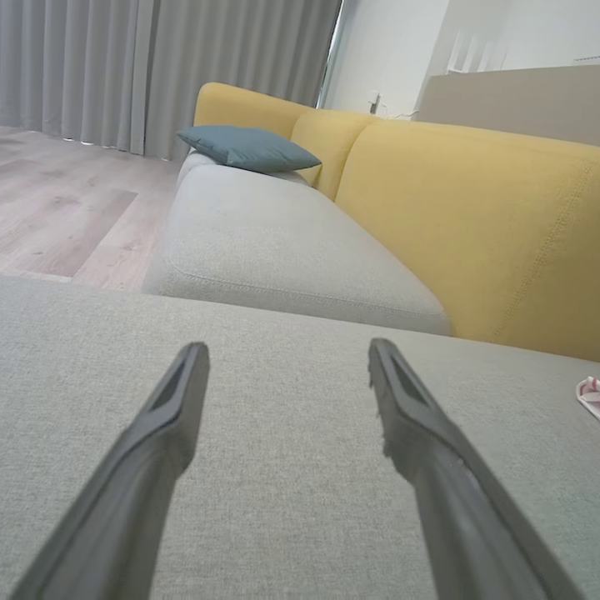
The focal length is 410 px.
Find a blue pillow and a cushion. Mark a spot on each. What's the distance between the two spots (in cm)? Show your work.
Blue pillow: pixel (247, 148), depth ≈ 165.5 cm
Cushion: pixel (262, 248), depth ≈ 74.9 cm
Gap in the image plane ≈ 57.4 cm
Depth gap = 165.5 - 74.9 = 90.6 cm
Distance = √(gap in the image plane² + depth gap²) = √(57.4² + 90.6²) = 107.3 cm
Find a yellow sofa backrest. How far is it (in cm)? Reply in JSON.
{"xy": [532, 223], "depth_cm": 68.6}
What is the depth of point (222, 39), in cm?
322.9
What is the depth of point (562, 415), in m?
0.417
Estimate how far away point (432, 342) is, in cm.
52.6
